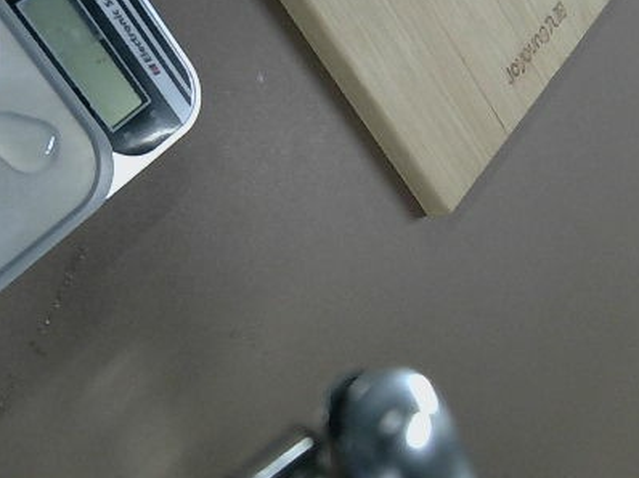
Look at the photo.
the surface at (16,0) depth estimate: 25 cm
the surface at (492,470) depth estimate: 42 cm
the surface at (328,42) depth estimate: 34 cm
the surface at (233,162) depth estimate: 33 cm
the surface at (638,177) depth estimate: 52 cm
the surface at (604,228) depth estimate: 49 cm
